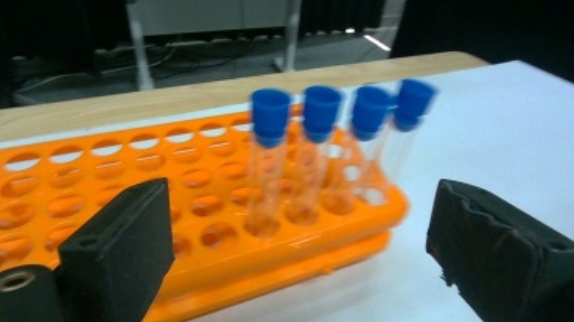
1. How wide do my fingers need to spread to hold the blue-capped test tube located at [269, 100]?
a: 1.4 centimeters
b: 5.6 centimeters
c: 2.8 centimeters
a
